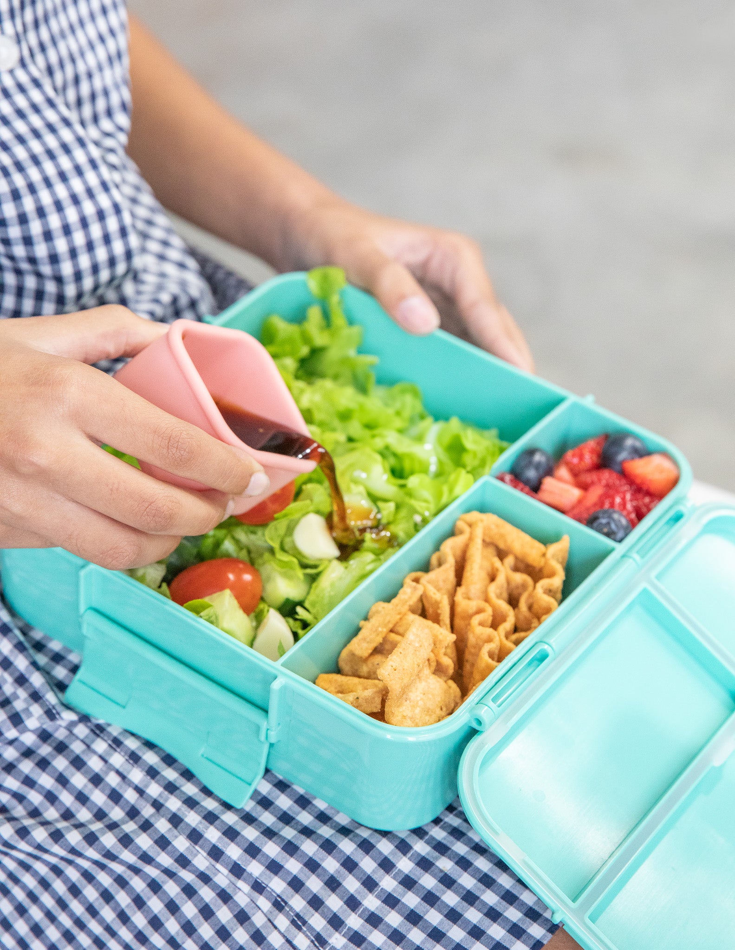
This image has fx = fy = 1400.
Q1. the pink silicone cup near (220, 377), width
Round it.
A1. 0.06 meters

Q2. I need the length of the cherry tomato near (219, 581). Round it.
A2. 0.03 meters

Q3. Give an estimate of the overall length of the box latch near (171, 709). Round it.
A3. 0.07 meters

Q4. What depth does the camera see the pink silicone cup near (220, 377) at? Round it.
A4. 0.49 meters

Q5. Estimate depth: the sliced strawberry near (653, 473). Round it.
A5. 0.53 meters

